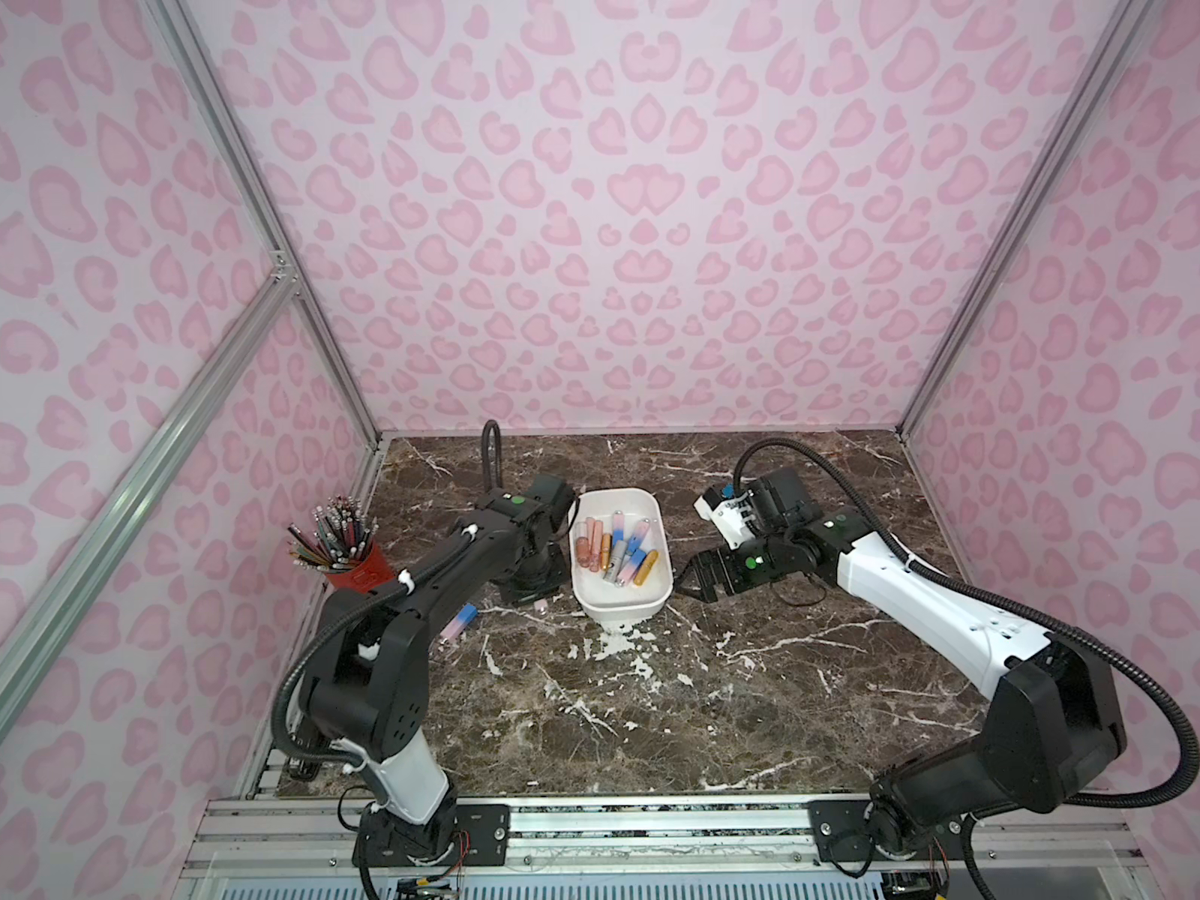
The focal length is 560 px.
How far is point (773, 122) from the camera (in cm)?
82.6
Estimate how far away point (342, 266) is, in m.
0.979
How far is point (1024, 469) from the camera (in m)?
0.949
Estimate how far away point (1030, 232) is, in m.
0.900
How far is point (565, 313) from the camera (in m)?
1.064
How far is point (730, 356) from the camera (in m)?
1.137
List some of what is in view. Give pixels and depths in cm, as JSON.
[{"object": "aluminium base rail", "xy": [241, 847], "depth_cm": 74.8}, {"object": "bundle of coloured pencils", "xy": [342, 534], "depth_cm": 88.6}]
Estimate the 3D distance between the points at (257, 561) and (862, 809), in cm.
97.5
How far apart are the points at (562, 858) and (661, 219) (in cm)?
96.2
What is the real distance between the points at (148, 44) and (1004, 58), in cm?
110.3
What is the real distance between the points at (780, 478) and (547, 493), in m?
0.294
